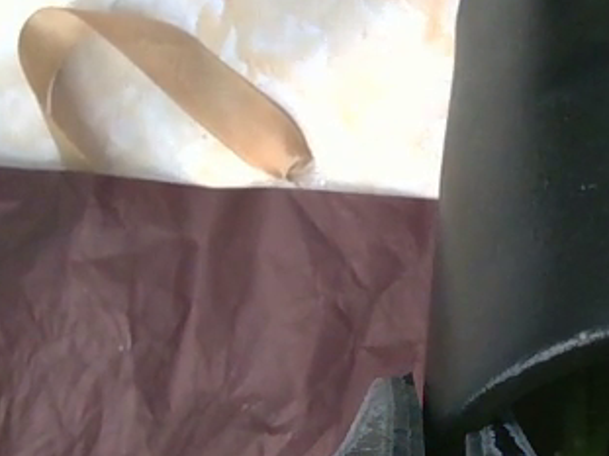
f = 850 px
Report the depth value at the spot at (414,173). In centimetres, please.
33.6 cm
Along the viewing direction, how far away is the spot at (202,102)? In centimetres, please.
37.1 cm
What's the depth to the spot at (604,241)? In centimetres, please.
11.1 cm
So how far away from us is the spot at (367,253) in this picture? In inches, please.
13.3 in
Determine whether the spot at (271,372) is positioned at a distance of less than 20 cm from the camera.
No
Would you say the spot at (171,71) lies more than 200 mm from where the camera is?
Yes
